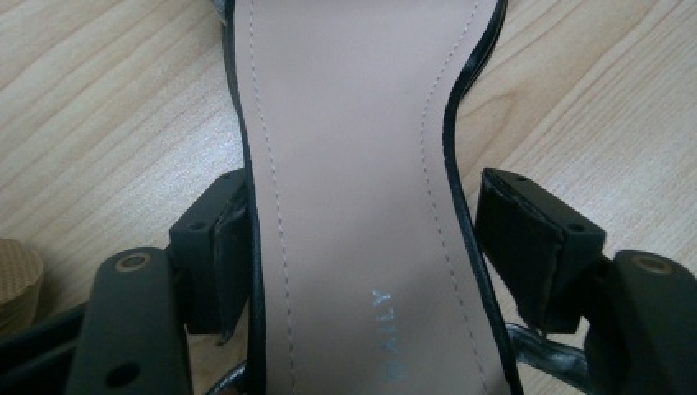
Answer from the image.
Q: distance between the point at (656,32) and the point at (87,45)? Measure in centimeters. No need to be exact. Estimated: 19 cm.
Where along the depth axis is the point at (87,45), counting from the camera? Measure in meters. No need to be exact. 0.11 m, roughly.
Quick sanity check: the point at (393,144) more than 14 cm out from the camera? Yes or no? no
